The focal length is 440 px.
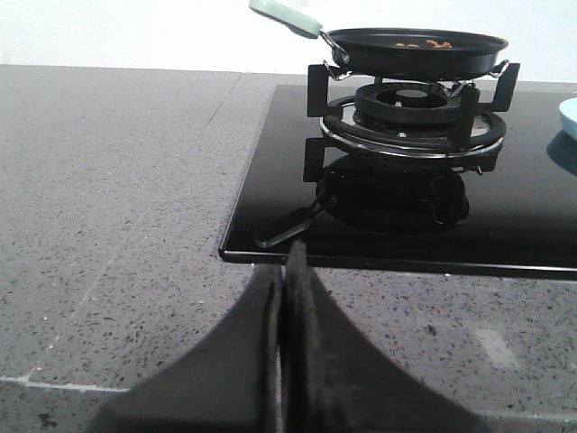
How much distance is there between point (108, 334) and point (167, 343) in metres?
0.03

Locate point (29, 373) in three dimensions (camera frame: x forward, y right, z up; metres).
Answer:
(0.178, -0.104, -0.071)

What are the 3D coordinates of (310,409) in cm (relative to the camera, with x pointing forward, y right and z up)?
(6.9, 0.3, -3.3)

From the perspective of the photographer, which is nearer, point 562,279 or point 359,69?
point 562,279

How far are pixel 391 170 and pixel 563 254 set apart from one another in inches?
5.27

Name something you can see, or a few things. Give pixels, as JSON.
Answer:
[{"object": "meat", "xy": [429, 43]}]

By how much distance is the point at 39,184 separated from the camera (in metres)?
0.33

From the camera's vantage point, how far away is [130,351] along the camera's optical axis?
0.19 meters

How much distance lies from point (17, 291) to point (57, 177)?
0.14m

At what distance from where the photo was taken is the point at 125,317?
0.21 metres

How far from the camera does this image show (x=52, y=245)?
25.9cm

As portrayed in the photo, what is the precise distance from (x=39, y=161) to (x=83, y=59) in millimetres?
398

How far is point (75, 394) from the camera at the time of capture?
17.1 centimetres

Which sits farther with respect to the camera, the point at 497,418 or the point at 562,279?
the point at 562,279

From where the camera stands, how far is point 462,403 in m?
0.18

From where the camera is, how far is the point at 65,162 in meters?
0.37

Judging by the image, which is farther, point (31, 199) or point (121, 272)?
point (31, 199)

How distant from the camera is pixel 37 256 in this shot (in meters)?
0.25
